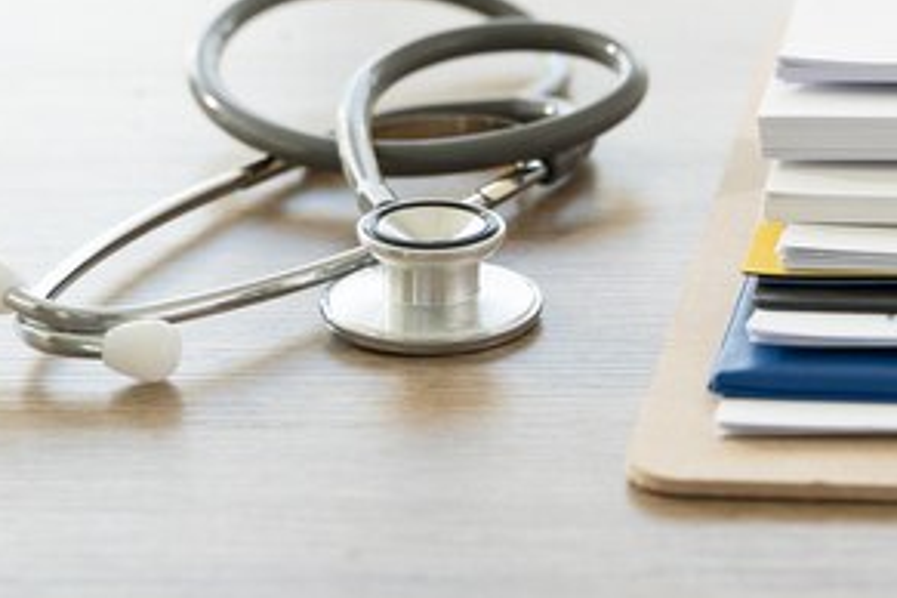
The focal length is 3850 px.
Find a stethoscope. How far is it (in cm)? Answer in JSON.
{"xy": [396, 235], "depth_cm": 83.4}
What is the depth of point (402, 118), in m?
1.002
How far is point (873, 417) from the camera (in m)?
0.782
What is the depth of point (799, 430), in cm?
78.1
